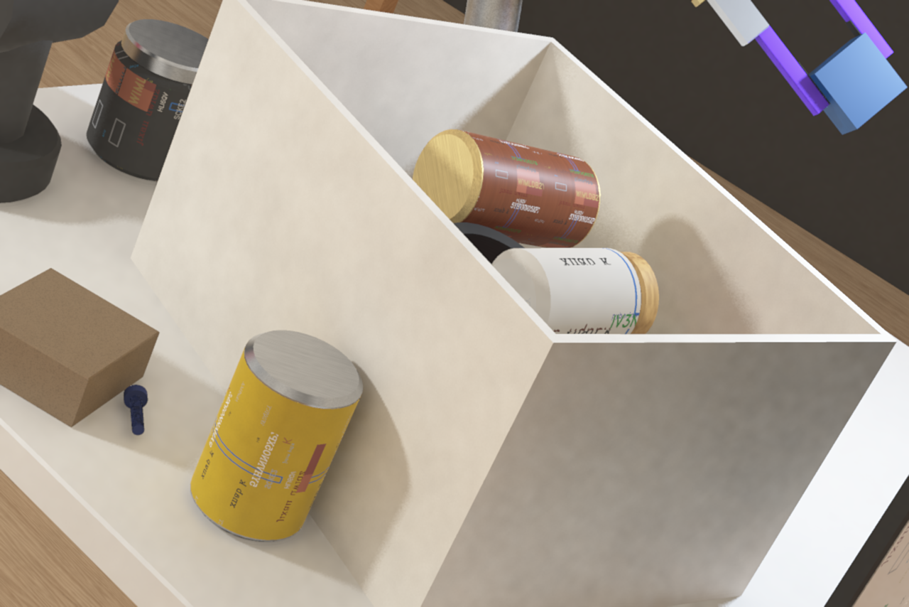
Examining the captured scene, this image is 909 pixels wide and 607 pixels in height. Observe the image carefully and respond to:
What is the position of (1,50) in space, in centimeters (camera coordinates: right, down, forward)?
(-31.5, -17.6, 119.9)

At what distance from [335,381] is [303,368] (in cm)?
2.0

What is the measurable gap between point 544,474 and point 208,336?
30.3 cm

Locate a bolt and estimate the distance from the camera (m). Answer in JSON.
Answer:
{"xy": [135, 406], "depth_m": 1.085}

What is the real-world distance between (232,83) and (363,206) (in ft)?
0.568

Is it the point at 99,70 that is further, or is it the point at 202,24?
the point at 202,24

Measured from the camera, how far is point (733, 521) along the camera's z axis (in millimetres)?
1129

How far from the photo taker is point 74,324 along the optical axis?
3.562 ft

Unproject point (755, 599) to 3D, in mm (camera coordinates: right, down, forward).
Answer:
(210, 206, 1202)

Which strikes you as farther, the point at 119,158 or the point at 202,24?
the point at 202,24

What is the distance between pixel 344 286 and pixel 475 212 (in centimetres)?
10.9

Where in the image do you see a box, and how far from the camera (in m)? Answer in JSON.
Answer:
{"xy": [69, 347], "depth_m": 1.062}

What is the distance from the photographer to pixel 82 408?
1.057 m

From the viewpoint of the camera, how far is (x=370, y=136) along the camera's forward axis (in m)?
1.046

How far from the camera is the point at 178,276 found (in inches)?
47.49

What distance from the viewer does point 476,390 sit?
3.141ft

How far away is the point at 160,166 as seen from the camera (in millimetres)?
1362

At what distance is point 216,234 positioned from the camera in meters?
1.168

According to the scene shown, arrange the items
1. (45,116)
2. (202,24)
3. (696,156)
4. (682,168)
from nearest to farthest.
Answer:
1. (682,168)
2. (45,116)
3. (202,24)
4. (696,156)
